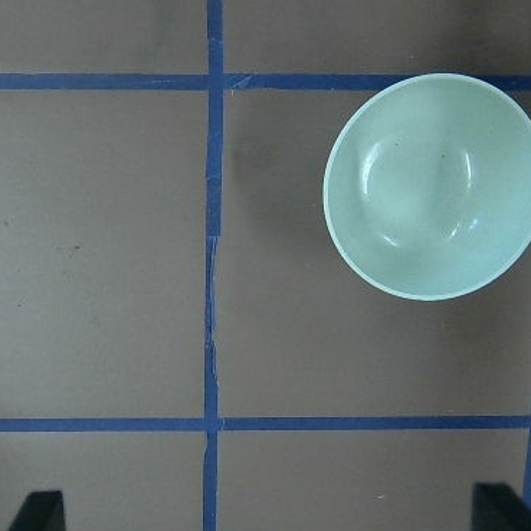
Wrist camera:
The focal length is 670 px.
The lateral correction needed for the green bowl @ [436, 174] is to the right.
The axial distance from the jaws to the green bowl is 304mm.
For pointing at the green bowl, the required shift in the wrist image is up.
